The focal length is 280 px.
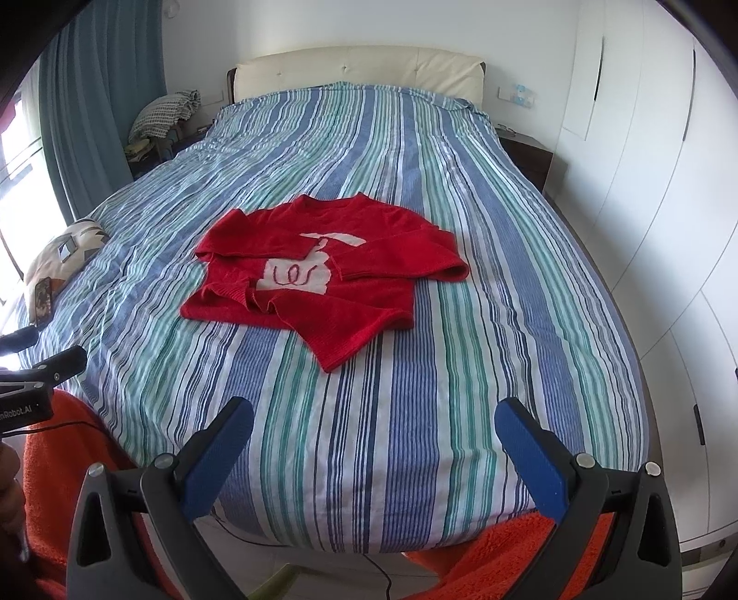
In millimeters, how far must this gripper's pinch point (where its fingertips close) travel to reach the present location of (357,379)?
201

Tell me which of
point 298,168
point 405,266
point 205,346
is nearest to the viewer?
point 205,346

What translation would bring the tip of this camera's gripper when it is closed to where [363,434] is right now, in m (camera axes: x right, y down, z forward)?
(-0.011, 0.086, 0.153)

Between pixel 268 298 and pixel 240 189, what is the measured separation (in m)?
0.516

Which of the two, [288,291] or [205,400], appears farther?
[288,291]

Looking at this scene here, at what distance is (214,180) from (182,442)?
0.835 meters

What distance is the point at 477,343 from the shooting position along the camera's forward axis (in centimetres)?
36.2

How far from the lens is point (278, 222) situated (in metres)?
0.530

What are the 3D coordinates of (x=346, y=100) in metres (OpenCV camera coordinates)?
(-0.145, -1.170, 1.197)

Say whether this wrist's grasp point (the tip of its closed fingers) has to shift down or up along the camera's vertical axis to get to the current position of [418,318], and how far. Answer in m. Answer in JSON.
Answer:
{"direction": "up", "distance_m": 0.036}

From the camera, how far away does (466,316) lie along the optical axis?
0.394 metres

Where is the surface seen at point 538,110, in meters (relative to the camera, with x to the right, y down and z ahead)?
(1.117, -1.405, 1.288)

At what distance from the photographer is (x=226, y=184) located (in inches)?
28.21

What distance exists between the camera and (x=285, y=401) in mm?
302

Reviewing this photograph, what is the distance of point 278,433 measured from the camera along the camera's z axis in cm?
27.9

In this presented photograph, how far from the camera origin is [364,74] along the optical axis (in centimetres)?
119.1

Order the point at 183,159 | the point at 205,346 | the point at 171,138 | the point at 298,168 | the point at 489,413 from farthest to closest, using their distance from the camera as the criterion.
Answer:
the point at 171,138 > the point at 183,159 > the point at 298,168 > the point at 205,346 > the point at 489,413

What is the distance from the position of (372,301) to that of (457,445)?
8.57 inches

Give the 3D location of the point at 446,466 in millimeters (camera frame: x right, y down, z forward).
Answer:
(76, 155, 260)

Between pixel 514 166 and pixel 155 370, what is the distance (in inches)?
47.76

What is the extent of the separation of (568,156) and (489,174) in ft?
4.160

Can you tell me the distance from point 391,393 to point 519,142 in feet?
5.421

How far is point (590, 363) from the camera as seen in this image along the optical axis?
325 mm

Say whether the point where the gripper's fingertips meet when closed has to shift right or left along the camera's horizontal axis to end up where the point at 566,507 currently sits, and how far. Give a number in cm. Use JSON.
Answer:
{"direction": "right", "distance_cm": 5.3}

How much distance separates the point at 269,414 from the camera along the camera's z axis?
0.291 meters

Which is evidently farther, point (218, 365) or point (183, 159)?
point (183, 159)

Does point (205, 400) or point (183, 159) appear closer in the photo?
point (205, 400)
